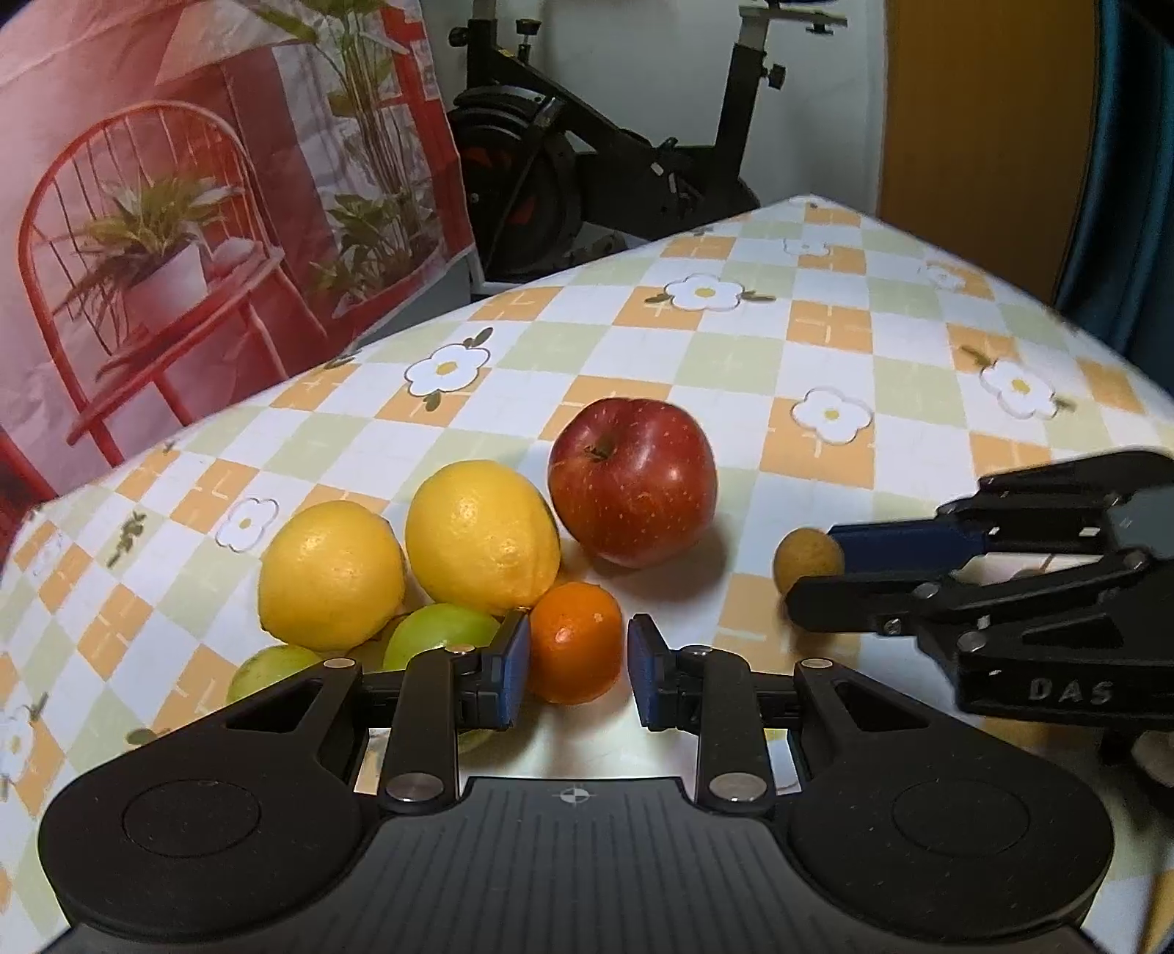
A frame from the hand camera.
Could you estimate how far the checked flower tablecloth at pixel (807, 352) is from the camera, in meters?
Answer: 0.292
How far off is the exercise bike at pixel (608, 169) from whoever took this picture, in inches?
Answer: 41.0
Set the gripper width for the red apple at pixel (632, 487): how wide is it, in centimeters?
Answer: 6.0
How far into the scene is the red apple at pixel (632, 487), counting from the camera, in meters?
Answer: 0.178
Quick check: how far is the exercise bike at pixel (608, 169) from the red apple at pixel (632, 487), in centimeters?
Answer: 111.6
